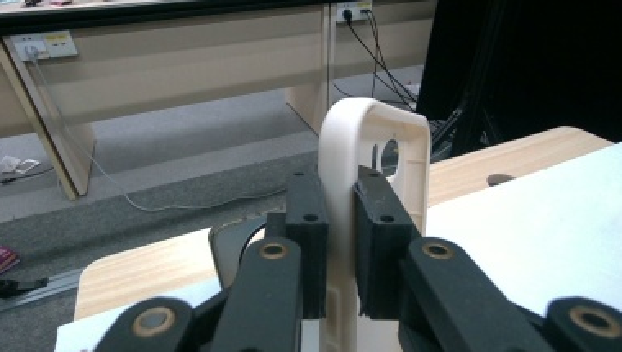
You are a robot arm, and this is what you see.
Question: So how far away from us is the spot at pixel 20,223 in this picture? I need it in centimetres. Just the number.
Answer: 141.2

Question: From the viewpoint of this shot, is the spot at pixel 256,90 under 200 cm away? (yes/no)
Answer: Yes.

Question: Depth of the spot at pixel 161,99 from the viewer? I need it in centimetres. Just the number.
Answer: 147.3

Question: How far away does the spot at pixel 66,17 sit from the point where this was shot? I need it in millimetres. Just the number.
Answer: 870

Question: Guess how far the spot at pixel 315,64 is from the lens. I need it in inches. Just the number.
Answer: 64.5

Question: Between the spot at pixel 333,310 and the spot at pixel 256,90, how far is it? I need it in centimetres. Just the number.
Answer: 159.0

